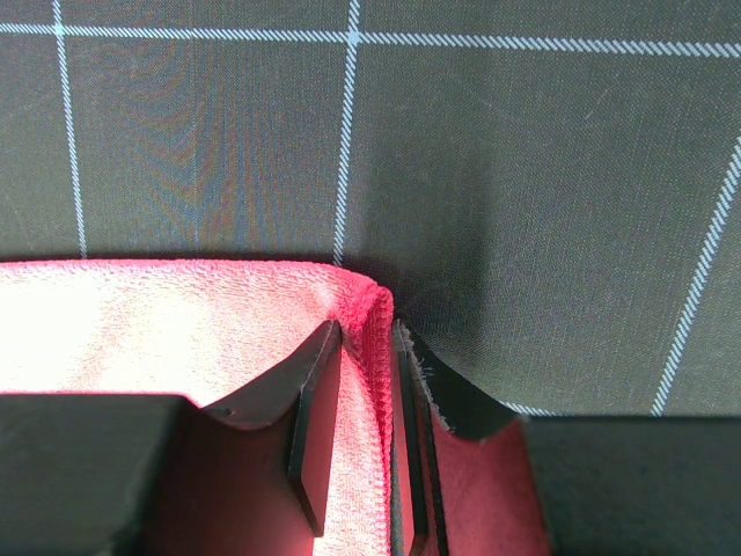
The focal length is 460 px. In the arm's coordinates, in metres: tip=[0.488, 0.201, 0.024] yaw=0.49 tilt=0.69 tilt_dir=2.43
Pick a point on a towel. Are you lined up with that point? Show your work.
Towel: at (193, 329)
Where the gripper would land, going straight down: (363, 332)
Error right in the image ~ -0.067 m
Error up in the image ~ -0.006 m
Image right, in the arm's axes = (cos(yaw), sin(yaw)) = (cos(0.49), sin(0.49)) = (0.882, 0.471)
Image up, in the arm's axes = (-sin(yaw), cos(yaw)) = (-0.471, 0.882)
Move = error right * image right + error up * image up = -0.067 * (0.882, 0.471) + (-0.006) * (-0.471, 0.882) = (-0.056, -0.037) m
Target = tip + move = (0.488, 0.201) + (-0.056, -0.037) = (0.432, 0.164) m
Length of the move = sqrt((-0.056)**2 + (-0.037)**2) = 0.067 m
Lined up (within 0.02 m)? 0.067 >= 0.02, so no
